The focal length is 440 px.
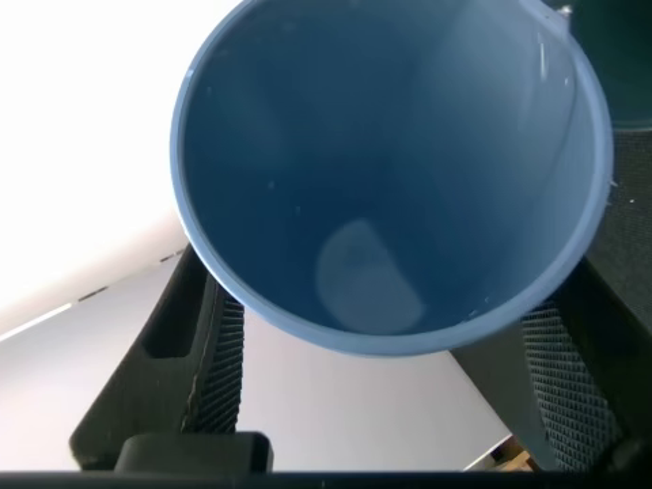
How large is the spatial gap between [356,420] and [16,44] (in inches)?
18.56

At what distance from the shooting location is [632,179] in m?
0.195

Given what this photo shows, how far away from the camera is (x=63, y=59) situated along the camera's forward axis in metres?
0.382

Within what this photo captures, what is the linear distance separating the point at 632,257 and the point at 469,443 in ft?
1.036

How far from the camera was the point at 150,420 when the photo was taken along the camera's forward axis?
71 millimetres

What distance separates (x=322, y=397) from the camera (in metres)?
0.498

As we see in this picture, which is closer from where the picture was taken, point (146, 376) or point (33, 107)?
point (146, 376)

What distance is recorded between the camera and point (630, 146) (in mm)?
188

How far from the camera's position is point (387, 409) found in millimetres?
481

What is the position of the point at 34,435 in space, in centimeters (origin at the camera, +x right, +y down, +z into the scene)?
(-34.2, 22.4, 51.9)

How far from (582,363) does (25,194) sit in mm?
532

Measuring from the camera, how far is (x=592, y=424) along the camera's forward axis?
0.075 m

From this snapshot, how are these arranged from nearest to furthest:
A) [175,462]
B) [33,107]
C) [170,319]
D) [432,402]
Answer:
[175,462] < [170,319] < [33,107] < [432,402]

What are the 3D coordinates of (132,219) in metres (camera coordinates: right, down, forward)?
(-0.247, -0.032, 0.564)

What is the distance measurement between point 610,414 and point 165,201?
562 millimetres

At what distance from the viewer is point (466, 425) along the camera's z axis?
463mm

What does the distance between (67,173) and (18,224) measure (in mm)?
84

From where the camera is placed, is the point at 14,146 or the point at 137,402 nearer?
the point at 137,402

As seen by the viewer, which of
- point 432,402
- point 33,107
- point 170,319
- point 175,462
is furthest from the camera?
point 432,402

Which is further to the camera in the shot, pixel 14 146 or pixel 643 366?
pixel 14 146

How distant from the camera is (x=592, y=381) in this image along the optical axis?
0.242 ft

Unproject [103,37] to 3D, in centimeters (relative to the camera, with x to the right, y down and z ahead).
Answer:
(-19.3, -18.1, 38.3)

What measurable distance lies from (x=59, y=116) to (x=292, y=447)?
1.342 ft
